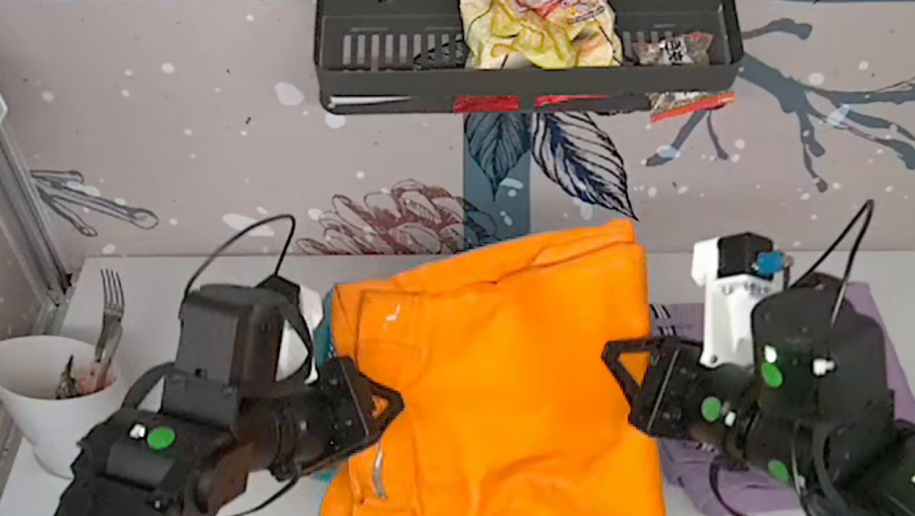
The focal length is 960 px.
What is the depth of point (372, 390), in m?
0.764
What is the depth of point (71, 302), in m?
1.232
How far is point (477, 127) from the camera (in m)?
1.143
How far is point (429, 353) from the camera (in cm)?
79.4
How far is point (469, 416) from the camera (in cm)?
78.3
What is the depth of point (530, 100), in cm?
91.5
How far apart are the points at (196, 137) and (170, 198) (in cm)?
10.6
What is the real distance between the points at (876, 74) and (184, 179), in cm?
83.0
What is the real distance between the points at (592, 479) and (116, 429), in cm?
34.5
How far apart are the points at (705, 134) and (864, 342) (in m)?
0.698
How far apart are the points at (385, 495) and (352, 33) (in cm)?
49.0
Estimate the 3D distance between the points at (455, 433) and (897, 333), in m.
0.656
